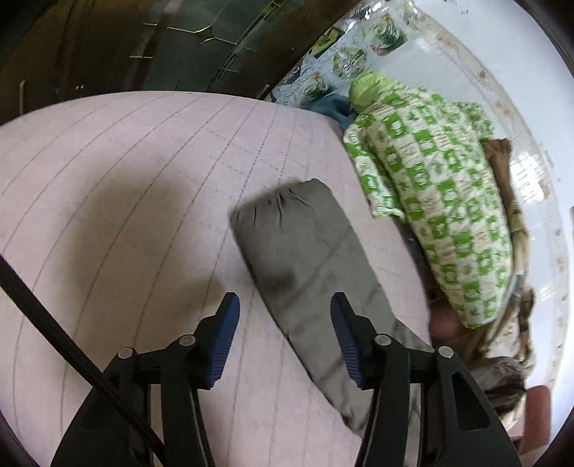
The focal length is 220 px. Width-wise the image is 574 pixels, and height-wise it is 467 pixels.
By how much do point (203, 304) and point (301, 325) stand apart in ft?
0.248

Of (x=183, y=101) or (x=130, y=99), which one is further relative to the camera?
(x=183, y=101)

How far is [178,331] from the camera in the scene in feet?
0.369

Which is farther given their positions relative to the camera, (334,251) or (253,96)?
(253,96)

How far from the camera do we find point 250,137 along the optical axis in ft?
0.784

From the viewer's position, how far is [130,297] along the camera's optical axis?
0.101 metres

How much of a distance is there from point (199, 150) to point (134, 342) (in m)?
0.165

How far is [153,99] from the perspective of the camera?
169mm

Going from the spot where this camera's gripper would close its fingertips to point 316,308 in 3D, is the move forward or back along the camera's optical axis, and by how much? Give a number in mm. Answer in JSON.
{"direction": "forward", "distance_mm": 40}

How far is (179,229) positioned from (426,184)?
1.179 ft

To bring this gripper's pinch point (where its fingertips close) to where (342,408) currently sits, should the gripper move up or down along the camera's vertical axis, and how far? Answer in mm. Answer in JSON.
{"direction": "down", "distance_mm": 117}

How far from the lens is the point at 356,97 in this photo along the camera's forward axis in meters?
0.371

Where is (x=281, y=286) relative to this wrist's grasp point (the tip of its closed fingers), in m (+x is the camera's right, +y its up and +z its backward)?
(-0.003, 0.000, -0.034)

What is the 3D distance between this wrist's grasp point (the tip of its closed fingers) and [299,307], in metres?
0.040

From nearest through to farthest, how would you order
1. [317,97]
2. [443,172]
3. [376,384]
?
[376,384] → [443,172] → [317,97]

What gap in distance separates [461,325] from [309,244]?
0.491 meters

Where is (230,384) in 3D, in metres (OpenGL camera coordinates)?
(-0.035, -0.092, -0.116)

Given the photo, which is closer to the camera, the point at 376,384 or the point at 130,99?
the point at 376,384

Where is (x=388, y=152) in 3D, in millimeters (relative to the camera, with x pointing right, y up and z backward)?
(178, 152, -332)

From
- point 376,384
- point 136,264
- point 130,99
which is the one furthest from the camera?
point 130,99

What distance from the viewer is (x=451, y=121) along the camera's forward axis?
0.987ft

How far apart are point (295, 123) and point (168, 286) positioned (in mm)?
311

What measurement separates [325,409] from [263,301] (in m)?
0.114

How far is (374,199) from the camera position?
0.349 metres

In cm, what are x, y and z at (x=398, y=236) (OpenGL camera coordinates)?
(21.6, 0.8, -38.8)

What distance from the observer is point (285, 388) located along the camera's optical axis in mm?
139

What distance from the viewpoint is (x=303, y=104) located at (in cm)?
56.5
